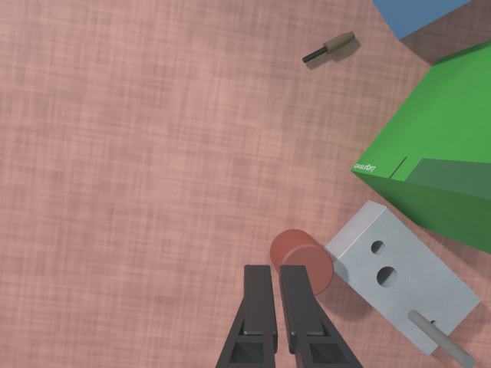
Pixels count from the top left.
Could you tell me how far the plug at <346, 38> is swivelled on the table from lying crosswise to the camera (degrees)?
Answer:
approx. 28 degrees
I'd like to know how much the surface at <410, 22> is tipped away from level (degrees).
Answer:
approx. 90 degrees
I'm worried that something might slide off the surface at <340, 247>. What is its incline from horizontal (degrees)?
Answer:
approx. 90 degrees
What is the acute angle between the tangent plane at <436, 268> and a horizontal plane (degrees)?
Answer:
approx. 0 degrees
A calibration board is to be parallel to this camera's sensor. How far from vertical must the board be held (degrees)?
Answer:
approx. 82 degrees
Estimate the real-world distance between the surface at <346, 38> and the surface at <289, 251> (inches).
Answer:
approx. 6 inches
